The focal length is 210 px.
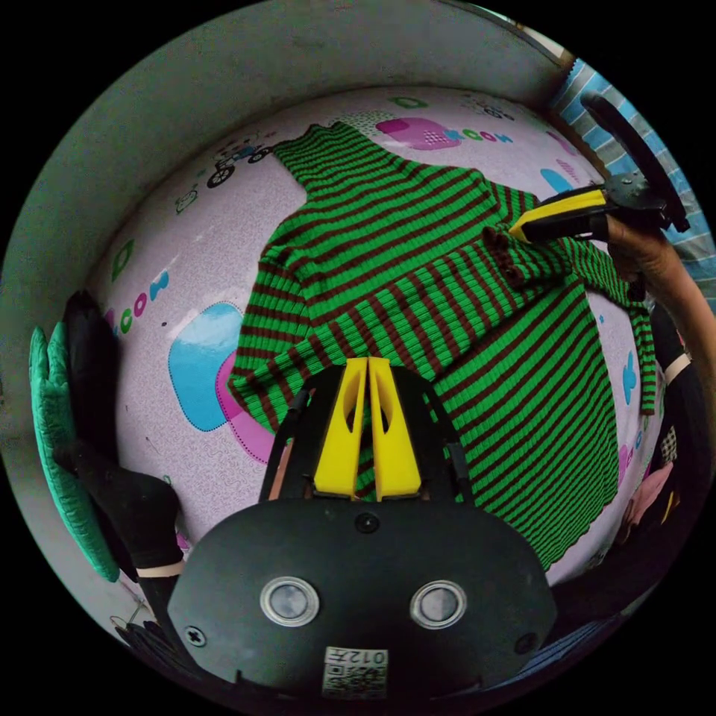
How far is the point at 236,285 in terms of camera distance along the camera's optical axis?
19.3 centimetres

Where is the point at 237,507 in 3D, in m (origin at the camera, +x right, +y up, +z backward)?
(-0.140, -0.162, -0.181)

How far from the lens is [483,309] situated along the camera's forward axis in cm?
17.1

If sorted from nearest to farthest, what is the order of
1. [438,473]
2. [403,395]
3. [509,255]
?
[438,473] → [403,395] → [509,255]

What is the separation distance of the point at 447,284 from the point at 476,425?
13.1cm

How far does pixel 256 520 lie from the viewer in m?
0.045

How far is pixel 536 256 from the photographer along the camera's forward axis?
0.535 feet

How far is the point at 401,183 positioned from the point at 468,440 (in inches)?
11.19

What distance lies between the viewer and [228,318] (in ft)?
0.628

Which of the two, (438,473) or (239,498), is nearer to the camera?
(438,473)

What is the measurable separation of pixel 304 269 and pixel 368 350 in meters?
0.094

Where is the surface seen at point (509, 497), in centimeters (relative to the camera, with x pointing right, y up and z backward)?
(15.9, -14.2, -16.4)

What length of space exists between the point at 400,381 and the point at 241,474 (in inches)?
7.76

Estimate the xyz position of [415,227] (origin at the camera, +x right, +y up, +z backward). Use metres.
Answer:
(0.056, 0.140, -0.184)

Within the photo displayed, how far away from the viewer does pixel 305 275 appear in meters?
0.178

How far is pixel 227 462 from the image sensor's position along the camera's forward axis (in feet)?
0.602

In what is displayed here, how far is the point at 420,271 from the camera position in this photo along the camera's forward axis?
174mm

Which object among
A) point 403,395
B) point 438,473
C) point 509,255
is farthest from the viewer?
point 509,255

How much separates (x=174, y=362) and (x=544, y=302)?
43.1 cm

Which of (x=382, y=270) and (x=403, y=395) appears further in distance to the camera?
(x=382, y=270)

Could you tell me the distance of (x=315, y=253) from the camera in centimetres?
18.3

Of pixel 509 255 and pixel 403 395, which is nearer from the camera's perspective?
pixel 403 395

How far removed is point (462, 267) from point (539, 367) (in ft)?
0.428
